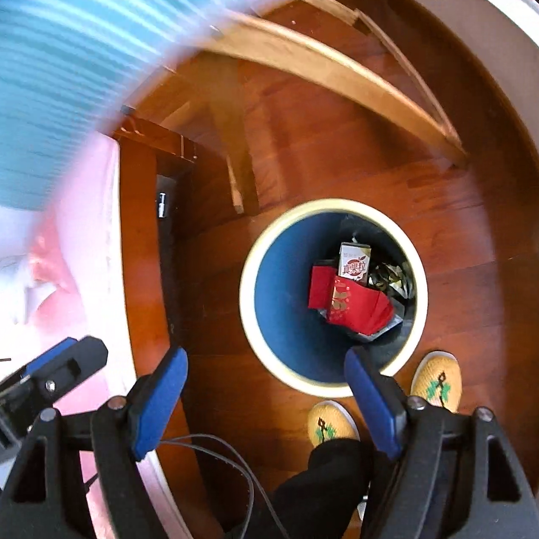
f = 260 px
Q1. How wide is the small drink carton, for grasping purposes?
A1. 0.053 m wide.

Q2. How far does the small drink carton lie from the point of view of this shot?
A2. Its depth is about 0.417 m.

